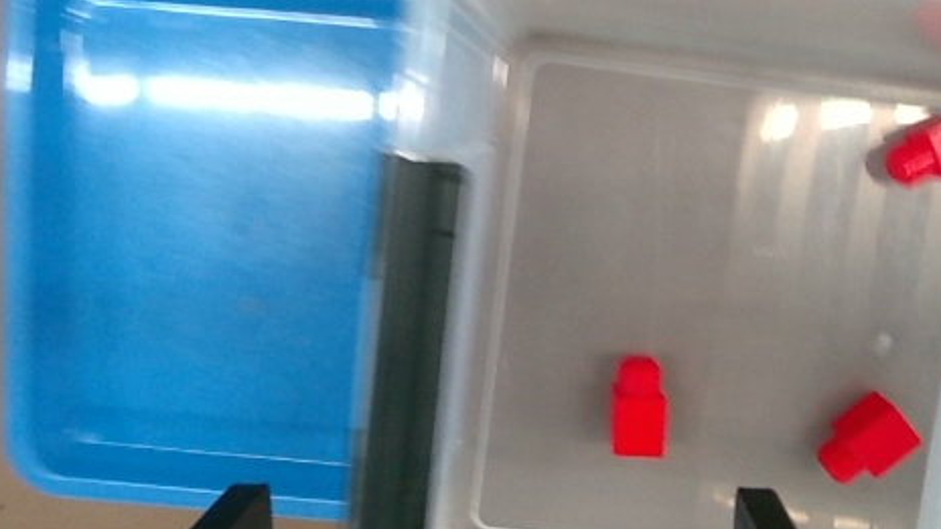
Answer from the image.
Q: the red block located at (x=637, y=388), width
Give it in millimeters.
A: 31
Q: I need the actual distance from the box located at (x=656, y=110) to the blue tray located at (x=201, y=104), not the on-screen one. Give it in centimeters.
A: 27.9
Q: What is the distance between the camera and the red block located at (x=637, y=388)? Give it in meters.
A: 0.474
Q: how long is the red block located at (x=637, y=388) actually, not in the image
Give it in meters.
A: 0.059
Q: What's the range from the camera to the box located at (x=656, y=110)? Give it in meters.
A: 0.483
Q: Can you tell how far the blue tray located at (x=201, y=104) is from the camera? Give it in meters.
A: 0.481
